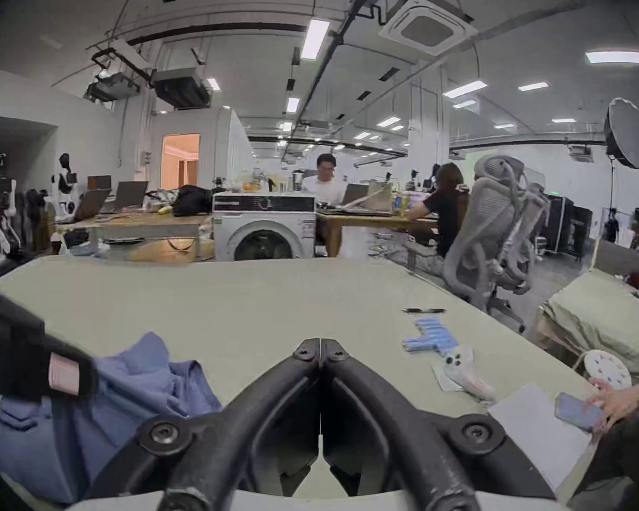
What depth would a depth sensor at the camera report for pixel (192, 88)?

From the viewpoint of this photo, pixel (192, 88) is 11.7ft away.

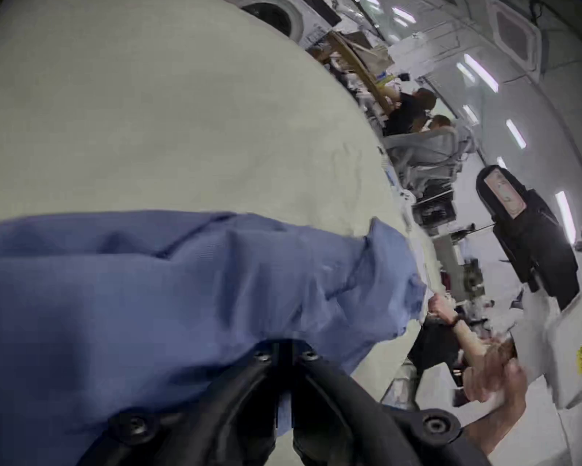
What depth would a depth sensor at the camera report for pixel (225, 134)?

From the viewpoint of this photo, pixel (225, 134) is 0.5ft away.

